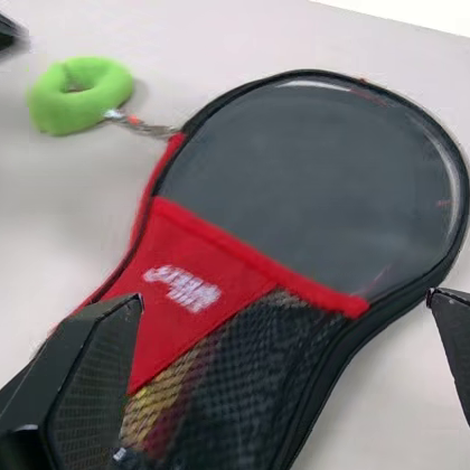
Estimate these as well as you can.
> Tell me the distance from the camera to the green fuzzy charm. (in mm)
Somewhere near 304 millimeters.
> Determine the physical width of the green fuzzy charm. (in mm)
I'd put it at 75 millimeters.
